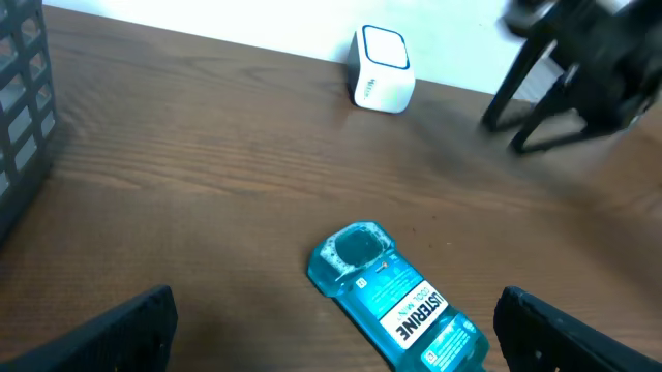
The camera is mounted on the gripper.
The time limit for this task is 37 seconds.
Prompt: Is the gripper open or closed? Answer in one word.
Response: Open

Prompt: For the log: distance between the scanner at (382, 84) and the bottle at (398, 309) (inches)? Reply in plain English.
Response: The segment joining the scanner at (382, 84) and the bottle at (398, 309) has a length of 13.2 inches.

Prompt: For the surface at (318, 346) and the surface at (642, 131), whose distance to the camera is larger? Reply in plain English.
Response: For the surface at (318, 346) versus the surface at (642, 131), the deeper object is the surface at (642, 131).

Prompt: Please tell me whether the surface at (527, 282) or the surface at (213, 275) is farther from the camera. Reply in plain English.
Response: Measured from the camera, the farther of the surface at (527, 282) and the surface at (213, 275) is the surface at (527, 282).

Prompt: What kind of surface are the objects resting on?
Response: A brown wood-grain tabletop

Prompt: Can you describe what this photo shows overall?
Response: A teal bottle with a white label lies on a brown wood-grain tabletop, between two dark gripper fingers at the bottom of the view. A small white box-shaped device stands near the far edge, and part of a dark perforated container is at the left. A blurry black mechanical-looking object is at the upper right.

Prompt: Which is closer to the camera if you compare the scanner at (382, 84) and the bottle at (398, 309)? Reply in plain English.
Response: Of the bottle at (398, 309) and the scanner at (382, 84), the one nearer the lens is the bottle.

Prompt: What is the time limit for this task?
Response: 37 seconds

